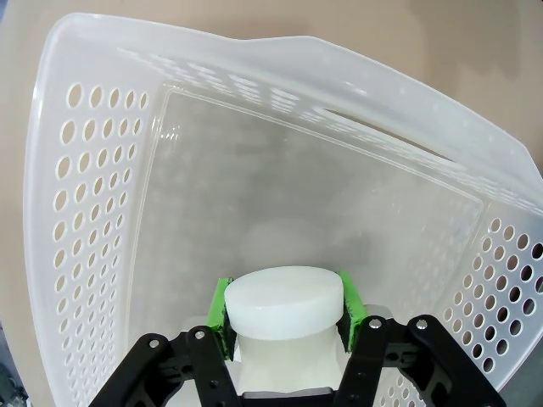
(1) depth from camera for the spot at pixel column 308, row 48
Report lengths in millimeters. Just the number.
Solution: 61
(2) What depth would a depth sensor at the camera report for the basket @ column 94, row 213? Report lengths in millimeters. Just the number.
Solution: 115
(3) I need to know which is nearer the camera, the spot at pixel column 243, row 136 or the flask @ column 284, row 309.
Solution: flask @ column 284, row 309
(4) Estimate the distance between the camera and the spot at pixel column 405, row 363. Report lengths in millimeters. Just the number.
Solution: 96
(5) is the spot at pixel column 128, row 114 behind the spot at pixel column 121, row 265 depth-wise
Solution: Nope
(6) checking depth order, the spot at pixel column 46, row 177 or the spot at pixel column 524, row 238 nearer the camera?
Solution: spot at pixel column 46, row 177
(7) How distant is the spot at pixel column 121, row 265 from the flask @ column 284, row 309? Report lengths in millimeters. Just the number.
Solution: 100
